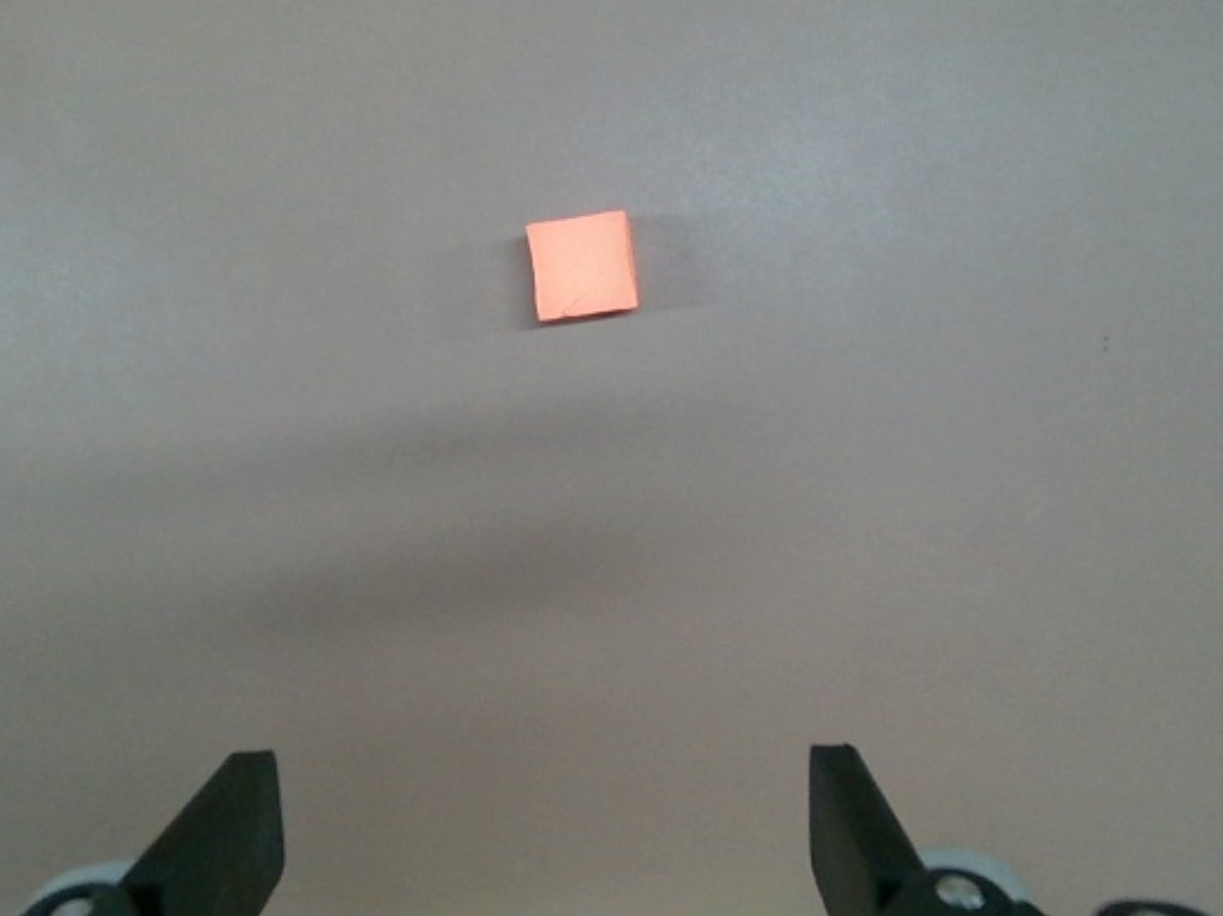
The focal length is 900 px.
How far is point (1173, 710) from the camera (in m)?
0.638
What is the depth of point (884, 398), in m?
0.616
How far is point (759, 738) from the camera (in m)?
0.651
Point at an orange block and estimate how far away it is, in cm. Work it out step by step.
Pixel: (582, 254)
Edges: (575, 216), (589, 315)
Span in pixels = √((589 − 575)² + (315 − 216)²) = 100 px
Physical span ≈ 6.2 cm
Distance from the camera = focal length × physical span ÷ span in pixels = 900 × 6.2 ÷ 100 = 55.8 cm
